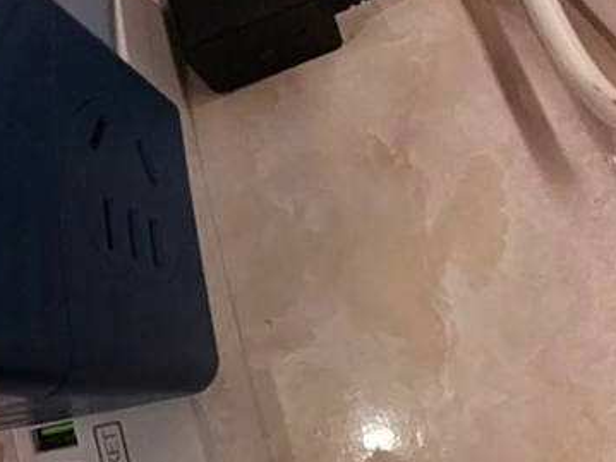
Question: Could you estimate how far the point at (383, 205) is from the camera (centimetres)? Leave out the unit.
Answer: 13.7

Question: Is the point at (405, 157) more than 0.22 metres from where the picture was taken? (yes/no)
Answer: No.

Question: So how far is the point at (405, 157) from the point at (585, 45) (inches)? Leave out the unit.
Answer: 2.0

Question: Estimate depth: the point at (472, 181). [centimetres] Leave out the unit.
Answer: 13.2

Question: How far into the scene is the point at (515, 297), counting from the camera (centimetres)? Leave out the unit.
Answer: 12.5

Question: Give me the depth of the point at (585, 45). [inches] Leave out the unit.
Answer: 5.1

